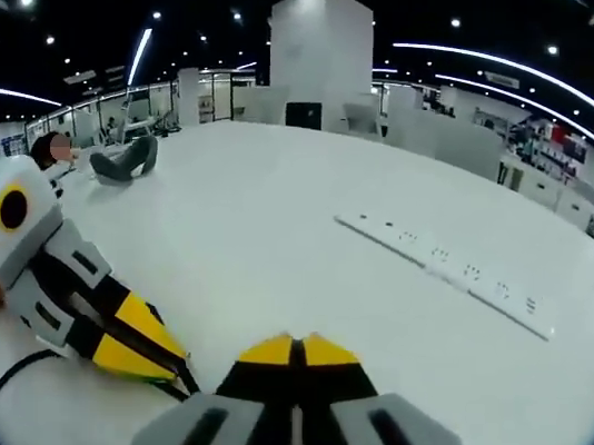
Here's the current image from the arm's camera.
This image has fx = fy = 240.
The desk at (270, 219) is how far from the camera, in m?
0.280 metres

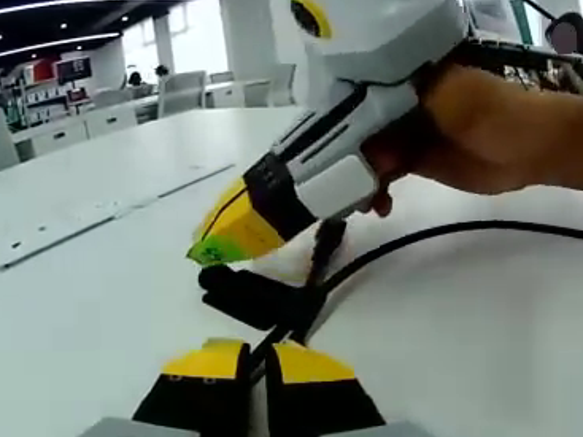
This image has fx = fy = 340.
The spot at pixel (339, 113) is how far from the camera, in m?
0.174 metres

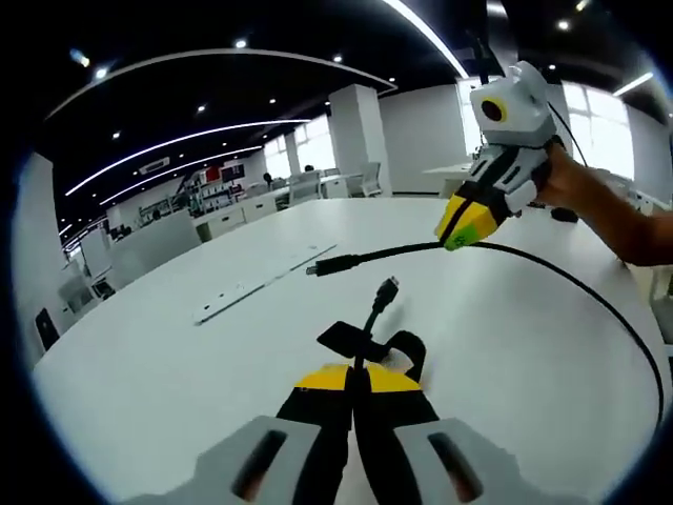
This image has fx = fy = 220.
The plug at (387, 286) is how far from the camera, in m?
0.197 metres

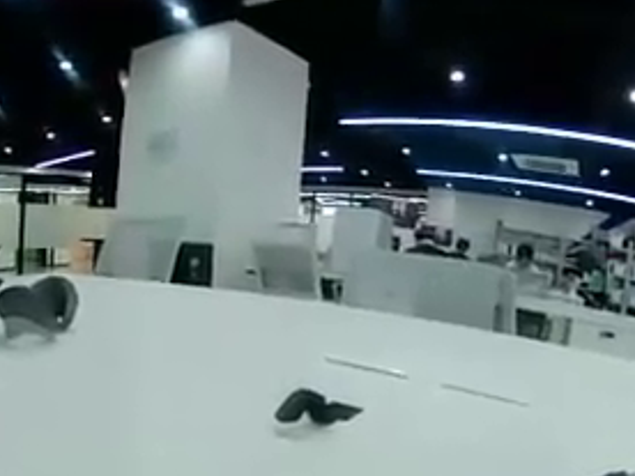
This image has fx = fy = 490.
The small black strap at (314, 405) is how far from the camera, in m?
0.402 metres

